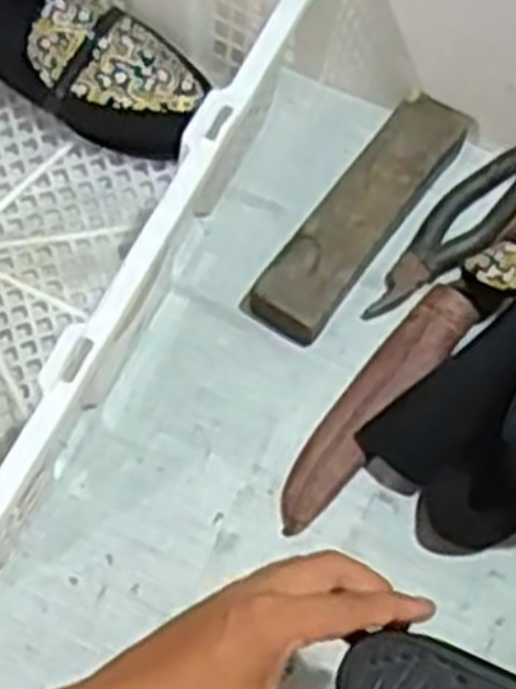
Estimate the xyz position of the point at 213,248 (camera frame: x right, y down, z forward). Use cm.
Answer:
(-3.1, -6.7, 80.0)

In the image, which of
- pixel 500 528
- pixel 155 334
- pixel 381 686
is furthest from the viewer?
pixel 155 334

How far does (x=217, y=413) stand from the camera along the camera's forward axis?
751 mm

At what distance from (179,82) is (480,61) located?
7.89 inches

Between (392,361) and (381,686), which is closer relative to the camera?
(381,686)

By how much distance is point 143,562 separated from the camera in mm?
711

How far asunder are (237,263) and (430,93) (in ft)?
0.580

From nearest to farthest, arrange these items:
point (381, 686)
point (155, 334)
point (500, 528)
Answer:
point (381, 686), point (500, 528), point (155, 334)

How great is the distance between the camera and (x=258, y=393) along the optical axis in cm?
75.7

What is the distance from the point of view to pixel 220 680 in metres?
0.487

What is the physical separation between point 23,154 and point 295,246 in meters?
0.208

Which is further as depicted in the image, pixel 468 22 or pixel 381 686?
pixel 468 22

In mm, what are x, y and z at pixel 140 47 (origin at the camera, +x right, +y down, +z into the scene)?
(-79, -198, 778)

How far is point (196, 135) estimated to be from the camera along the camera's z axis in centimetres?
64.2

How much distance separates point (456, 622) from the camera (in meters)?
0.701

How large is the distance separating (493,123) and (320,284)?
0.588 ft

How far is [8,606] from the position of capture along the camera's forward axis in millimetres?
696

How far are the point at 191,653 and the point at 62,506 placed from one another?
251mm

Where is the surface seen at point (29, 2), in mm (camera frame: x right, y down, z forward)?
(-148, -221, 755)

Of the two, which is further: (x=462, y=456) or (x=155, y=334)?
(x=155, y=334)

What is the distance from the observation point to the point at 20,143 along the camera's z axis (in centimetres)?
81.7

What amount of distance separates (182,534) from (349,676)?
202mm

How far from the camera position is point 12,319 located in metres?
0.764
